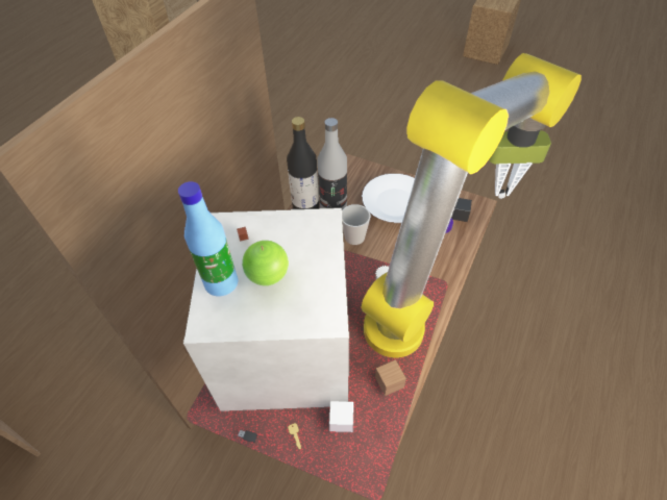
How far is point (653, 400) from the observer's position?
1892mm

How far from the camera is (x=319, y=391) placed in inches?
38.47

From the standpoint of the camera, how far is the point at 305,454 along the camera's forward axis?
0.986 meters

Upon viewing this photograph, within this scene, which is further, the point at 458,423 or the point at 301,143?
the point at 458,423

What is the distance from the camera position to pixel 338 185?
127.5cm

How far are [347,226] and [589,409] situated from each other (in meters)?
1.304

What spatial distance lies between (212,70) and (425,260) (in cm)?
74.0

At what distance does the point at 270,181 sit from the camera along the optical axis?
1.741 metres

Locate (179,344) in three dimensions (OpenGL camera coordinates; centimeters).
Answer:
(-48.4, -29.7, -155.8)

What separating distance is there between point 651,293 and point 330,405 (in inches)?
72.87

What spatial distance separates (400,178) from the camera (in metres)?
1.441

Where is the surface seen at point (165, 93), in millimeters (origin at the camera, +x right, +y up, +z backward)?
(-379, 353, -1115)

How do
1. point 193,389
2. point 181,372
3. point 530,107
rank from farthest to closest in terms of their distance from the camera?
point 193,389
point 181,372
point 530,107

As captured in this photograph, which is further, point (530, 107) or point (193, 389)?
point (193, 389)

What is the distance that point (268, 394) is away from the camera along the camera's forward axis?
3.219 feet

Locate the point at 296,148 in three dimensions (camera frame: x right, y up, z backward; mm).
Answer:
(-90, 248, -1209)

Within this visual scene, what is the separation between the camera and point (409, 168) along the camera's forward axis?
8.898ft

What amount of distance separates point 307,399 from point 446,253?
0.537 meters

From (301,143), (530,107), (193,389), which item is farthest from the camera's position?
(193,389)

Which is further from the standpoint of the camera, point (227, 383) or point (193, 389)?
point (193, 389)

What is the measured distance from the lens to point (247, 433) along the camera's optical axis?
1.006m

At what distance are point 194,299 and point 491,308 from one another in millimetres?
1604

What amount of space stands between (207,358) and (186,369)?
87.4 cm
